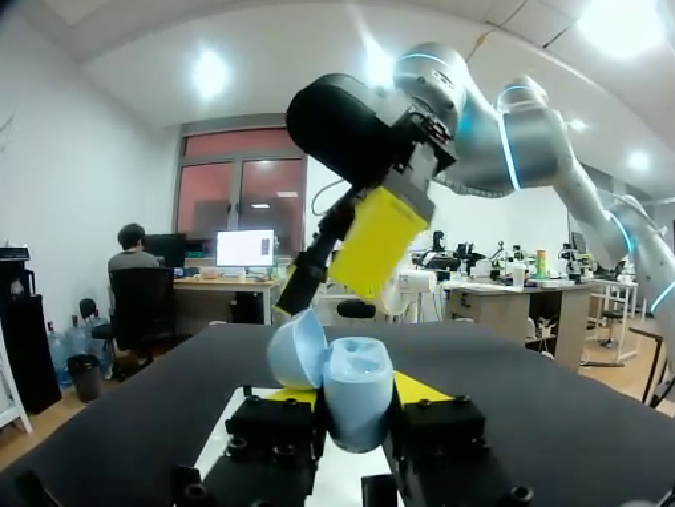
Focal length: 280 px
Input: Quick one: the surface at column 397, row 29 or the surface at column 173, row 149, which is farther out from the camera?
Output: I'd go with the surface at column 173, row 149.
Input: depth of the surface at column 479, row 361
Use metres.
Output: Around 0.39 metres.
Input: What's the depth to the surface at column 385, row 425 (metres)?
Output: Roughly 0.09 metres from the viewpoint.
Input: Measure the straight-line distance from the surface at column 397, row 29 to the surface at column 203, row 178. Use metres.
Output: Approximately 2.55 metres.
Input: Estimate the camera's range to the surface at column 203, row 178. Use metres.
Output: Somewhere near 2.95 metres.
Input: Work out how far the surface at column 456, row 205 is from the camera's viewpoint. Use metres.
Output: The depth is 2.71 metres.
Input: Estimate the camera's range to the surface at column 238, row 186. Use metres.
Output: Estimated at 2.95 metres.
